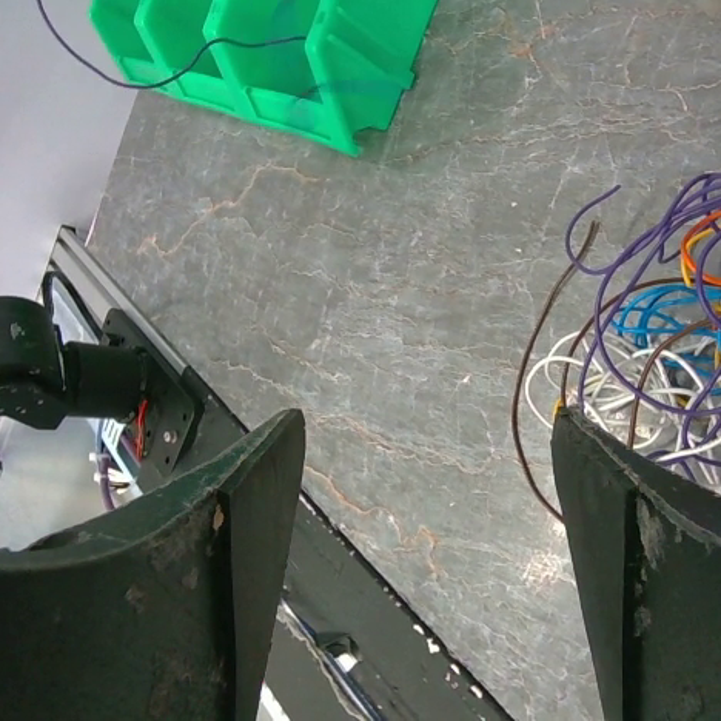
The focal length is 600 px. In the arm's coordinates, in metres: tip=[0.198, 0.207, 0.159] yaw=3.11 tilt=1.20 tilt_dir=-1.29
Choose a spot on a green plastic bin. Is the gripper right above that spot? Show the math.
Green plastic bin: pixel (336, 82)
Going straight down, the gripper lands at: (636, 448)
Offset right in the image ≈ -0.131 m
Offset up in the image ≈ 0.205 m
Image right, in the arm's axes = (cos(yaw), sin(yaw)) = (cos(3.11), sin(3.11)) = (-1.000, 0.032)
Image up, in the arm's axes = (-sin(yaw), cos(yaw)) = (-0.032, -1.000)
Move = offset right × image right + offset up × image up = -0.131 × (-1.000, 0.032) + 0.205 × (-0.032, -1.000) = (0.124, -0.209) m
Goal = tip + move = (0.198, 0.207) + (0.124, -0.209) = (0.322, -0.002) m
Length of the move = √(0.124² + (-0.209)²) = 0.243 m
Lined up (within 0.02 m)? 0.243 ≥ 0.02, so no
